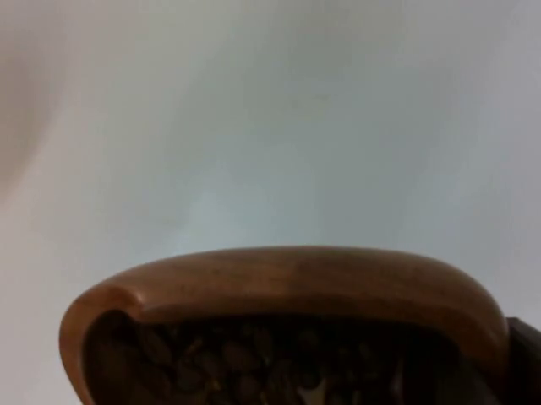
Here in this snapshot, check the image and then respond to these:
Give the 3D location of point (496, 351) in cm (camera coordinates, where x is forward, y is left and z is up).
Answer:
(10.6, -4.6, -2.7)

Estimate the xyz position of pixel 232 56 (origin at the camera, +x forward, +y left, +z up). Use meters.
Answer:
(0.338, 0.025, 0.105)

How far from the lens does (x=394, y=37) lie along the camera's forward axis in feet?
1.13

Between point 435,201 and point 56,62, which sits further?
point 435,201

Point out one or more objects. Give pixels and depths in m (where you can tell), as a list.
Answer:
- cup (287, 286)
- table (296, 126): 0.346 m

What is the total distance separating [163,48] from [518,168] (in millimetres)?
254

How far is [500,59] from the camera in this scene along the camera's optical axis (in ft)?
1.15

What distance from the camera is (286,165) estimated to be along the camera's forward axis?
348 mm

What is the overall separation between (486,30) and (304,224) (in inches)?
6.98

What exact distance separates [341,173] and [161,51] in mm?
143

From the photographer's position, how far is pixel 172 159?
342 mm

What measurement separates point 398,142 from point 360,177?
35 millimetres

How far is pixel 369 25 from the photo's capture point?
342 millimetres

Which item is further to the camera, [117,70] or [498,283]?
[498,283]

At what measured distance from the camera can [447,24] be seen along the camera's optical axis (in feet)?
1.13

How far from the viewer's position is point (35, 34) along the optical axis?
12.90 inches

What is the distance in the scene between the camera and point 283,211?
0.35 m
